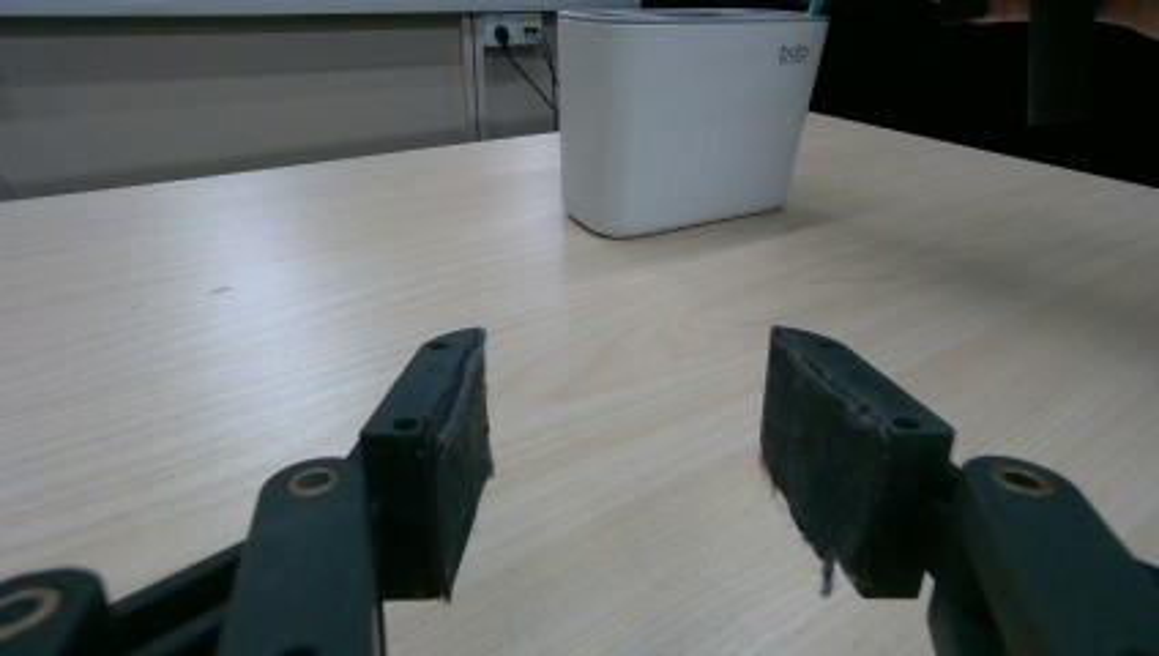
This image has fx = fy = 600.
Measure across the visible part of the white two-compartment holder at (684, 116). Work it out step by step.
True span ≈ 14.5 cm
Opposite edges: (558, 124), (804, 116)
Apparent span = sqrt((804 - 558)^2 + (124 - 116)^2) = 246 px
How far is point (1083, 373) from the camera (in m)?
0.235
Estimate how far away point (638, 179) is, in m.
0.317
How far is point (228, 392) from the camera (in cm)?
20.9
